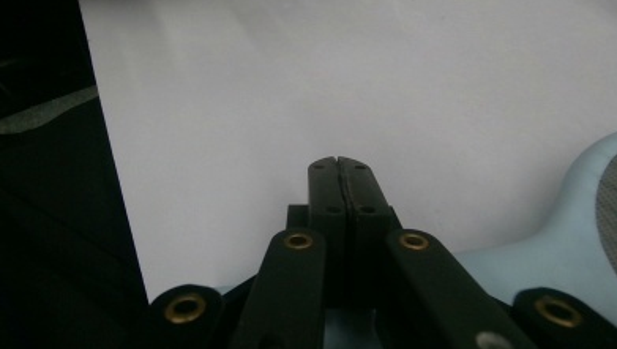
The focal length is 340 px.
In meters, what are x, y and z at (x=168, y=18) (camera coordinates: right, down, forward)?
(-0.084, -0.094, 0.205)

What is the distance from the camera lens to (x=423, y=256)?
0.068m

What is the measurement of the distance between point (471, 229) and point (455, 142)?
38mm

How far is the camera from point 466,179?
5.05 inches

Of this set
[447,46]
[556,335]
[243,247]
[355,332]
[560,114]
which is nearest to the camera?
[556,335]

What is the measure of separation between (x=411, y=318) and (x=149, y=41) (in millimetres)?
198

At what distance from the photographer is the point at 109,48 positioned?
193mm

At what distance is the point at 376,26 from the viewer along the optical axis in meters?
0.187

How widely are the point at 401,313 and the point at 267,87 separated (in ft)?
0.413

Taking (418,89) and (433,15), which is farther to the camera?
(433,15)

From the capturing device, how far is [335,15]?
0.195 meters

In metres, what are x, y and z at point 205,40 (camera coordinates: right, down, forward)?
(-0.057, -0.074, 0.190)

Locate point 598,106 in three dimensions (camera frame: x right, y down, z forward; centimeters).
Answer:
(12.3, -2.9, 14.4)

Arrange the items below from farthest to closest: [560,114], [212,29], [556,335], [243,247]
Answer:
[212,29], [560,114], [243,247], [556,335]

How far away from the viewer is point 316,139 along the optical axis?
0.144 metres

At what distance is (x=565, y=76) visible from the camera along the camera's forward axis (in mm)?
155

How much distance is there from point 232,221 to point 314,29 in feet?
0.395

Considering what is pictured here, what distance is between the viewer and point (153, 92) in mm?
168

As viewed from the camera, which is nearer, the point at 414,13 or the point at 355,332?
the point at 355,332

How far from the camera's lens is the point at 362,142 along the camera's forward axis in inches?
5.57

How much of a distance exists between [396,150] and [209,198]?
0.076 metres

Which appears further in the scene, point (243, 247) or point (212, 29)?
point (212, 29)

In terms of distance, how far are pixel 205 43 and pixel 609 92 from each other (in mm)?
194
